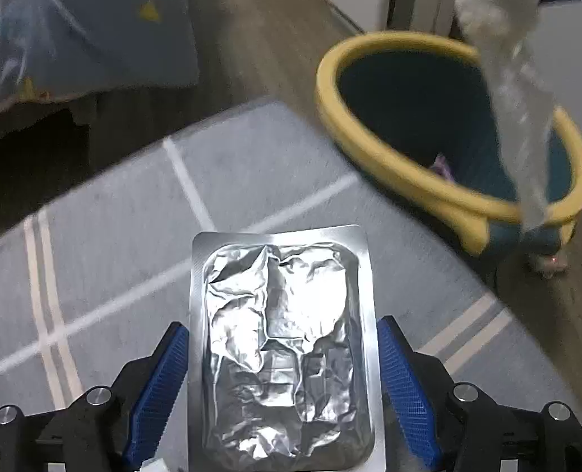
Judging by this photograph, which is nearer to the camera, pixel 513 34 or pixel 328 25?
pixel 513 34

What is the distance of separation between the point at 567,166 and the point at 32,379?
447 mm

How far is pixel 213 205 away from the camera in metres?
0.223

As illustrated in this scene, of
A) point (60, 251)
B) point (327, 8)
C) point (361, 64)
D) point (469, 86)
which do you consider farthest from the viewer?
point (327, 8)

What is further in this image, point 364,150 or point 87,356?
point 364,150

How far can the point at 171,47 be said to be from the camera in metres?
0.396

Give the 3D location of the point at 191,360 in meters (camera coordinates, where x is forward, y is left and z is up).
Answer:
(0.109, 0.034, -0.043)

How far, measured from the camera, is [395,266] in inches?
7.71

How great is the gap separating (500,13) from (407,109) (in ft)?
0.993

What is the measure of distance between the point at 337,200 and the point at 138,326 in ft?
0.476

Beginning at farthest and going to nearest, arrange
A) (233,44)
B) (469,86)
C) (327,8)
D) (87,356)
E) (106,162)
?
1. (327,8)
2. (233,44)
3. (106,162)
4. (469,86)
5. (87,356)

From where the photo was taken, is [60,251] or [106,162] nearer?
[60,251]

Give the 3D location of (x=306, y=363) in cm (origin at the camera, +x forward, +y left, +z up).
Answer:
(10.2, -0.5, -3.9)

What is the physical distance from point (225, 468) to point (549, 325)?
0.513 meters

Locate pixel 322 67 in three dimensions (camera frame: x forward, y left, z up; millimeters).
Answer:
(261, -27, 139)

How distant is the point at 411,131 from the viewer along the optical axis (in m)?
0.401

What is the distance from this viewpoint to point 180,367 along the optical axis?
0.327 feet

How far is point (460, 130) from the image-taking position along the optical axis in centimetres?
38.0

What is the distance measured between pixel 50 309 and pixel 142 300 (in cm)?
6.9

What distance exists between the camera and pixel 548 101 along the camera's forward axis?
9.7 centimetres

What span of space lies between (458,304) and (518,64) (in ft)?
0.441

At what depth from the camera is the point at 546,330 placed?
0.394 metres

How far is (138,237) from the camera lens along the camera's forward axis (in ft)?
0.689
